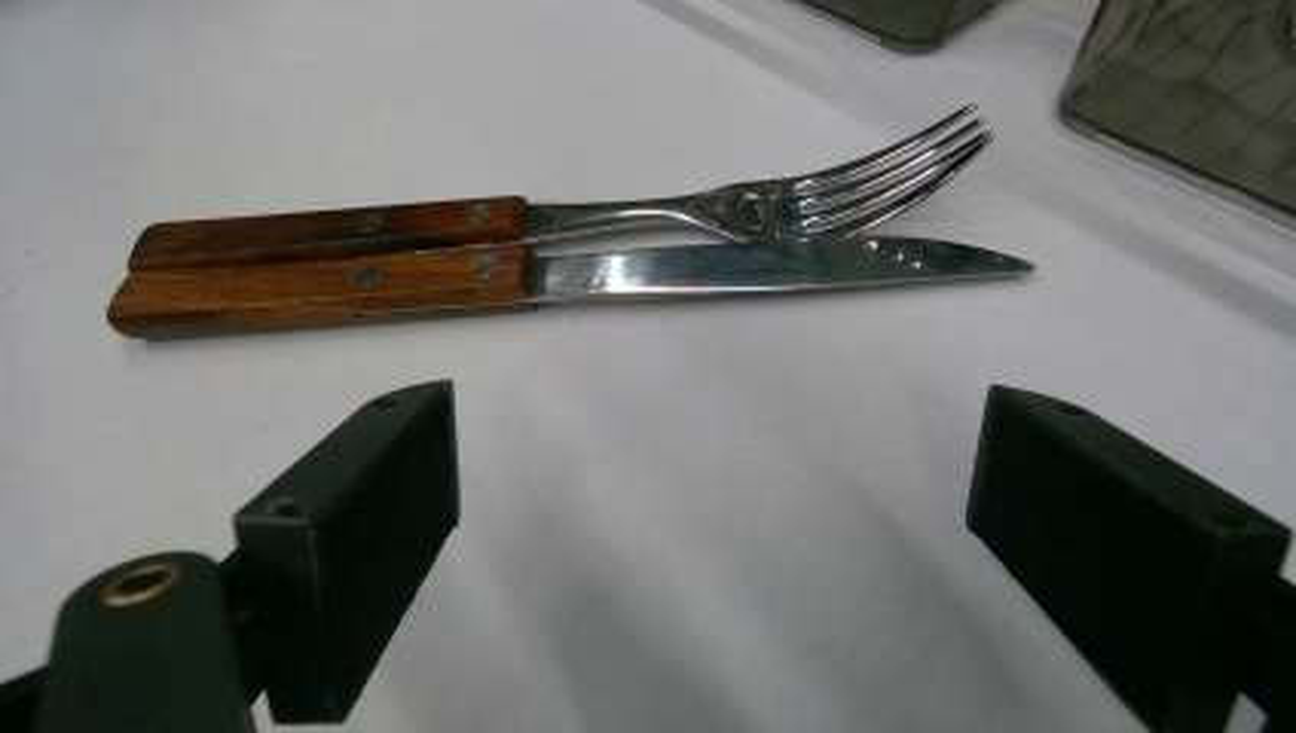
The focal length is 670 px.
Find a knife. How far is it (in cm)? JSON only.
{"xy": [203, 300], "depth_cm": 14.6}
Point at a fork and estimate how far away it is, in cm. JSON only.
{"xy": [835, 203], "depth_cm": 15.1}
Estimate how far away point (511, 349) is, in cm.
14.3
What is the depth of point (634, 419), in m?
0.13
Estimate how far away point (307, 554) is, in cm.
6.1
